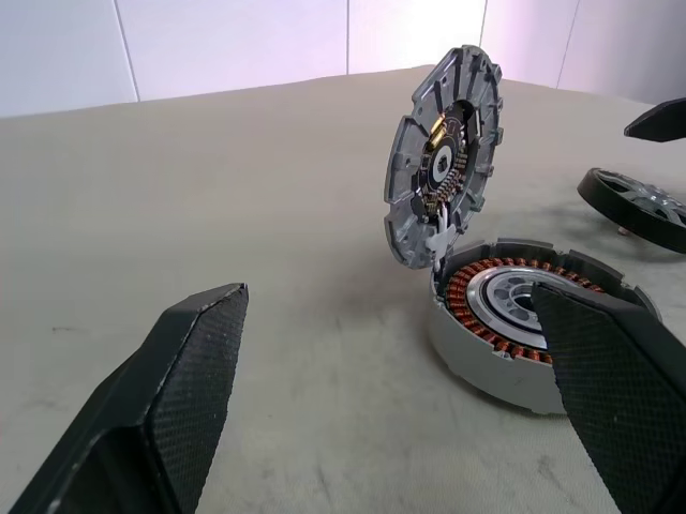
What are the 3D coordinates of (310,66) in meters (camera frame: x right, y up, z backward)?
(-0.063, 0.363, -0.774)

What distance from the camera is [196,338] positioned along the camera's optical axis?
7.2 centimetres

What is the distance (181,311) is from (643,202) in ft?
0.978

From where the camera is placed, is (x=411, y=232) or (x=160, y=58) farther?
(x=160, y=58)

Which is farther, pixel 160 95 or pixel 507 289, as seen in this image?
pixel 160 95

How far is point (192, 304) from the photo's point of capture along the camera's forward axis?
0.080 metres

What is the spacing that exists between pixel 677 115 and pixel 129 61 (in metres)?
0.680

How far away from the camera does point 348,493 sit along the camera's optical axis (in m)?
0.139

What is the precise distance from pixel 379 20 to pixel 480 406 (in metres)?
0.814

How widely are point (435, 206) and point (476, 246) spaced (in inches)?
1.73

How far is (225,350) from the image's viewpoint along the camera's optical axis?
8.6 centimetres

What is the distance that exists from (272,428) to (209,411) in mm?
91

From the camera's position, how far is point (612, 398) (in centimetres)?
7.2

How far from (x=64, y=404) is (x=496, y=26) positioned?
104.1 cm

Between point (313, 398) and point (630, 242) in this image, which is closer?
point (313, 398)

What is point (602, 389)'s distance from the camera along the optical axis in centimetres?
7.5

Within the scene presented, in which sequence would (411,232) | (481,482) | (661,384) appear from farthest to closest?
1. (411,232)
2. (481,482)
3. (661,384)

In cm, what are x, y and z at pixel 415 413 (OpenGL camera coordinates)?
(2.8, -6.0, -16.4)

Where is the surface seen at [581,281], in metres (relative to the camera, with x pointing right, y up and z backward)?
(0.113, -0.009, -0.199)

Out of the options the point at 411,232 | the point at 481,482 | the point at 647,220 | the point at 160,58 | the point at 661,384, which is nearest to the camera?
the point at 661,384

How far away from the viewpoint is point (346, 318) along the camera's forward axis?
0.692 feet

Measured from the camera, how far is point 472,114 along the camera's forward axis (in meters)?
0.181

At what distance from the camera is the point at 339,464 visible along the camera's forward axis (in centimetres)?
14.8
